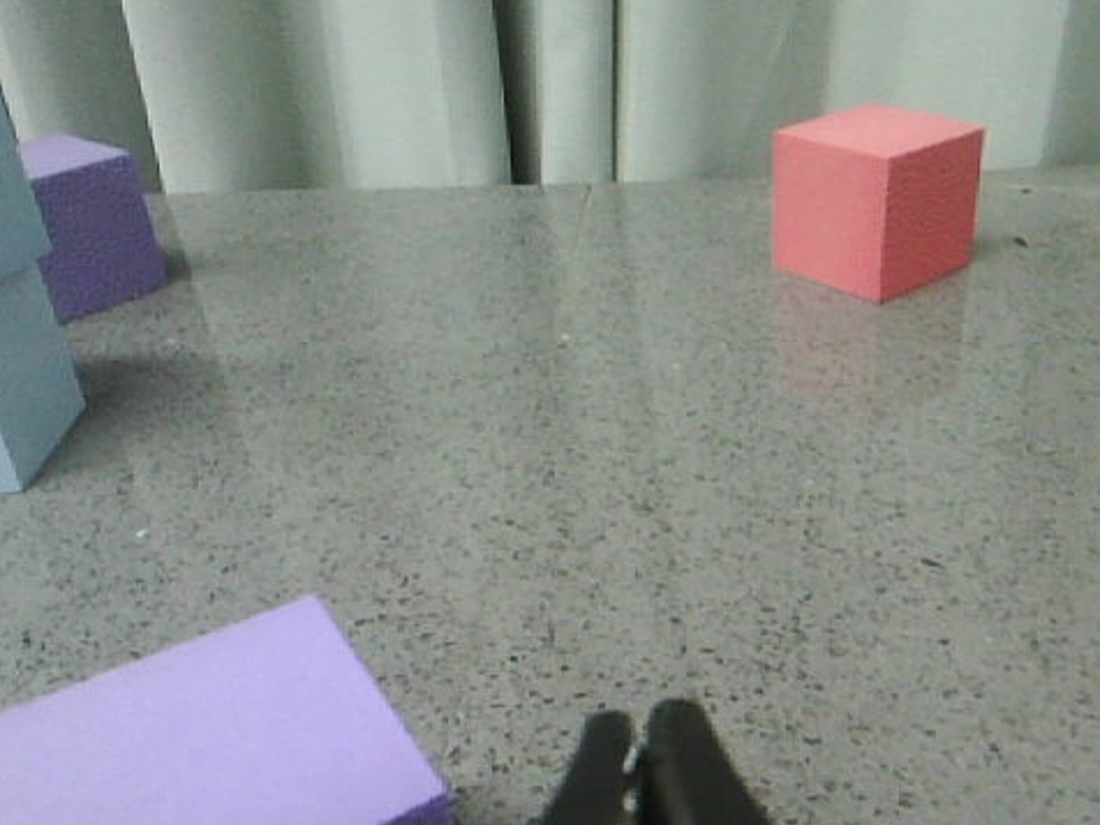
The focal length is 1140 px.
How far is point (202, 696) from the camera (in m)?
0.191
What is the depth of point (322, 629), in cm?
20.5
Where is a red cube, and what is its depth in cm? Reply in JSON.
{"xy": [872, 179], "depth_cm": 44.7}
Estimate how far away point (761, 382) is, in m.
0.411
